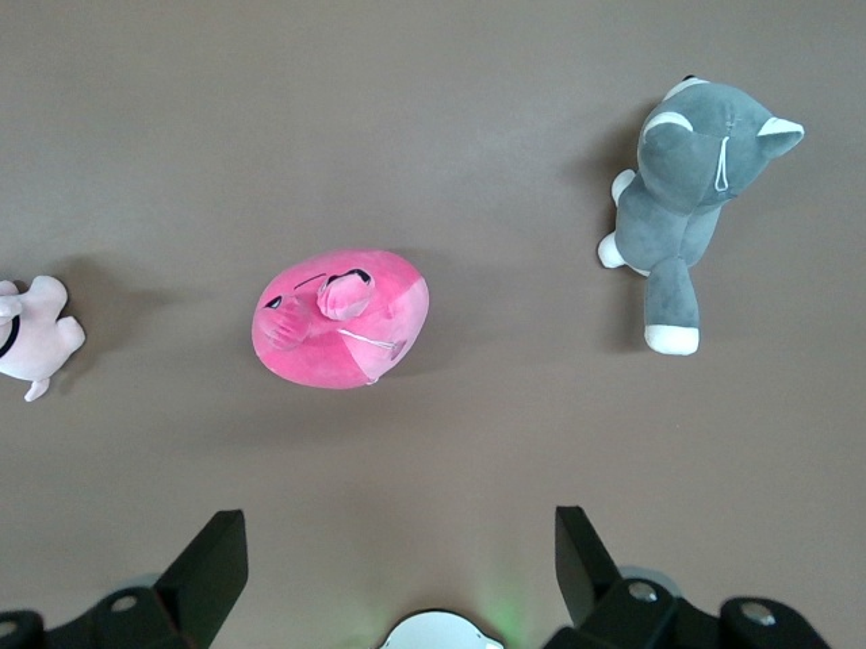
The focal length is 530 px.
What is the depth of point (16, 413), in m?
0.66
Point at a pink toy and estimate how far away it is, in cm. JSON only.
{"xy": [340, 319], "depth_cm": 45.5}
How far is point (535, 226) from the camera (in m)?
0.62
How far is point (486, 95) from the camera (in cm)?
58.9
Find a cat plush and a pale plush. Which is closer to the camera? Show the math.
Cat plush: at (690, 204), depth: about 49.7 cm
Pale plush: at (33, 340), depth: about 57.9 cm
Depths: 49.7 < 57.9
Closer to the camera: cat plush
